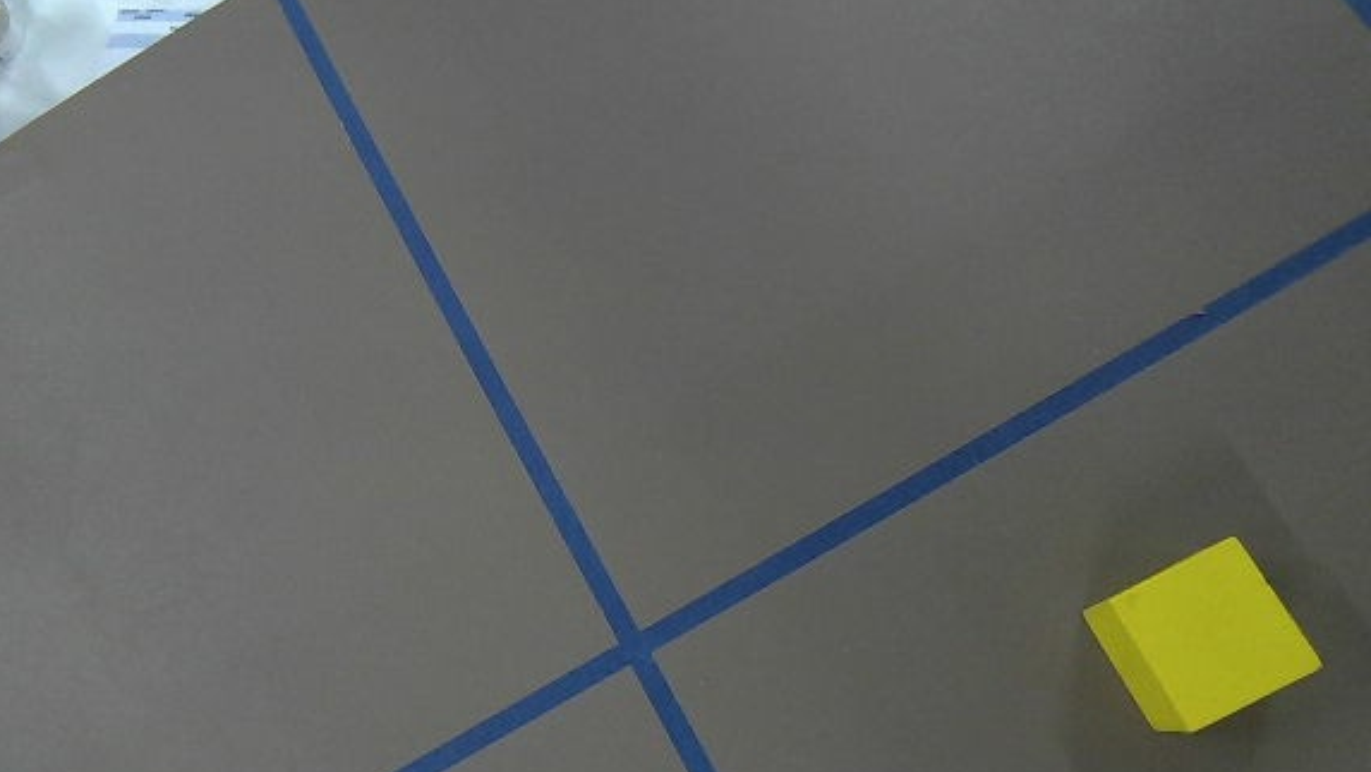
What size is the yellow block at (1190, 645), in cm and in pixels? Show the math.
Physical span ~ 5.9 cm
Endpoints: (1125, 679), (1279, 600)
Span in pixels = sqrt((1279 - 1125)**2 + (679 - 600)**2) = 173 px
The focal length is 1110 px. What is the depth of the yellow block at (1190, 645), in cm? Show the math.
Distance from the camera = focal length * physical span / span in pixels = 1110 * 5.9 / 173 = 37.9 cm
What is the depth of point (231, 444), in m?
0.53
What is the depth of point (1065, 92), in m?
0.48
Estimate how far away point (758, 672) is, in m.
0.46
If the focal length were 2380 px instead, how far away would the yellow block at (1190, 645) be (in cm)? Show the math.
Distance from the camera = focal length * physical span / span in pixels = 2380 * 5.9 / 173 = 81.2 cm
